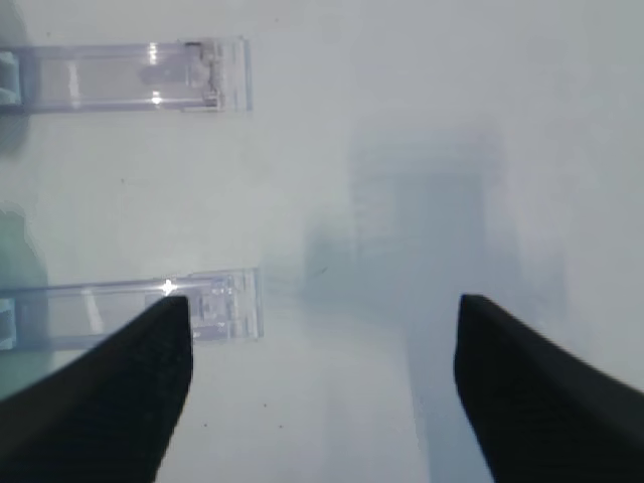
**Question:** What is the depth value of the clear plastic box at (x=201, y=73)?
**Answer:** 26.6 cm

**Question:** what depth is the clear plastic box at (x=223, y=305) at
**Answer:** 27.1 cm

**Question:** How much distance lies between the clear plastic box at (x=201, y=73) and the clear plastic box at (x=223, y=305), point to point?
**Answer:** 12.6 cm

